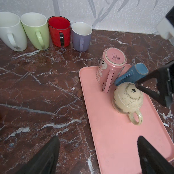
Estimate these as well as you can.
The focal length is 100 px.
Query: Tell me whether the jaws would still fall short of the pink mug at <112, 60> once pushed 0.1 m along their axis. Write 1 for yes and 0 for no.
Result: 1
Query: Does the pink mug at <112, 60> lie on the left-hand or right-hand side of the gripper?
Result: Right!
